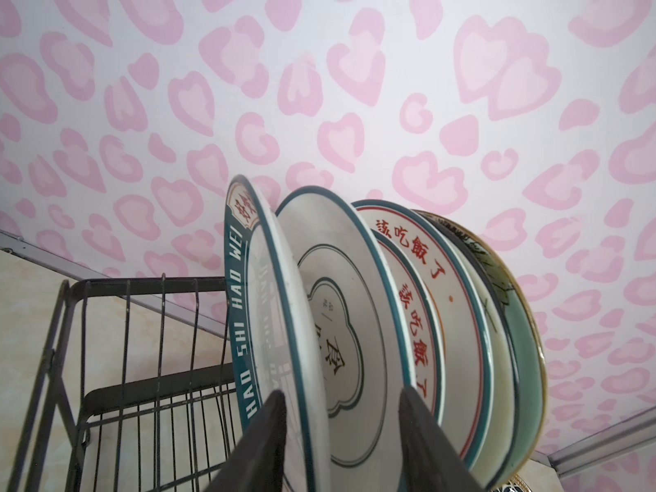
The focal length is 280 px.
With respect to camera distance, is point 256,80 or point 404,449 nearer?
point 404,449

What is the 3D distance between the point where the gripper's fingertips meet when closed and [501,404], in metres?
0.096

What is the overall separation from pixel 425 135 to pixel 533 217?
0.585 feet

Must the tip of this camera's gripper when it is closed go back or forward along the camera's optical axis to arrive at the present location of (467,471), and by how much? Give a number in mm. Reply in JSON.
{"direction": "back", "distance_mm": 34}

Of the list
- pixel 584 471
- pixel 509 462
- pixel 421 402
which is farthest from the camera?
pixel 584 471

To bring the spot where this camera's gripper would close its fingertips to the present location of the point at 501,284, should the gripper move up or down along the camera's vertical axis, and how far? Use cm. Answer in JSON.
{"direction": "up", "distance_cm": 3.0}

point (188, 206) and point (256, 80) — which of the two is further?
point (188, 206)

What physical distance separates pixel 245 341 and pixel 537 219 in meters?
0.379

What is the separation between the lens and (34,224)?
1.538ft

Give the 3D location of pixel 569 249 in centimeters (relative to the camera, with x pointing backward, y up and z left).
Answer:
(-36.2, -0.4, -33.3)

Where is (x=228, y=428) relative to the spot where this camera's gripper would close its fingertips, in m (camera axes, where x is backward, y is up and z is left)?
(-0.291, -0.184, 0.141)

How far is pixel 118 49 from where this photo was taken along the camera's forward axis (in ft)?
1.050

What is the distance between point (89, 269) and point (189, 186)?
265mm

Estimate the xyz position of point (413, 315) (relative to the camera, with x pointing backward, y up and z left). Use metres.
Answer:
(-0.165, -0.039, -0.052)

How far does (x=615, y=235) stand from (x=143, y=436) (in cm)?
64.5

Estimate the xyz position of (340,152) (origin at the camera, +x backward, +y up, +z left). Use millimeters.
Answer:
(-345, 109, -16)

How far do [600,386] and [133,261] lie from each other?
85.6 cm

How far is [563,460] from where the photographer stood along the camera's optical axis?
58.2cm

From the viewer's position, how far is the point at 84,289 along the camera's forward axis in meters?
0.199

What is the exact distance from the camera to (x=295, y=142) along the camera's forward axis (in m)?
0.346

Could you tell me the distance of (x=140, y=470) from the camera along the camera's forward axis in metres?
0.326

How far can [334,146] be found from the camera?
342 mm

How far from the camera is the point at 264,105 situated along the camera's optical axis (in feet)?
1.083

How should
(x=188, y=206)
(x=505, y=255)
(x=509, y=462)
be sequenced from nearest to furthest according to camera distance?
(x=509, y=462)
(x=505, y=255)
(x=188, y=206)

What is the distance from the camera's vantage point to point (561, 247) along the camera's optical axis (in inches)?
14.29

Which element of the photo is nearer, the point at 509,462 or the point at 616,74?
the point at 509,462

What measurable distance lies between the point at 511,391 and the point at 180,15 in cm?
41.7
